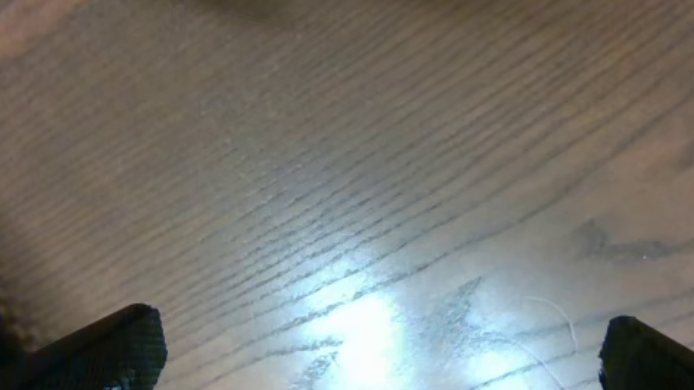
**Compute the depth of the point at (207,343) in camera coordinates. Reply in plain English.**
As far as I can tell, the point at (207,343) is 9.1 inches from the camera.

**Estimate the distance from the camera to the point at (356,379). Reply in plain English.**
The photo places the point at (356,379) at a depth of 9.1 inches.

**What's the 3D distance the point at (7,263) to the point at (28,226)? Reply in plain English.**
A string stretched from the point at (7,263) to the point at (28,226) would measure 0.9 inches.

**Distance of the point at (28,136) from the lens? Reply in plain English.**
Along the camera's viewing axis, the point at (28,136) is 8.1 inches out.

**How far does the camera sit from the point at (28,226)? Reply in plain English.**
Seen from the camera, the point at (28,226) lies at a depth of 8.6 inches.

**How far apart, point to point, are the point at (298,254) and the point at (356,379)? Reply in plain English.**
The segment joining the point at (298,254) and the point at (356,379) has a length of 2.8 inches.

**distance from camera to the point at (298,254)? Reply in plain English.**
Seen from the camera, the point at (298,254) lies at a depth of 8.5 inches.

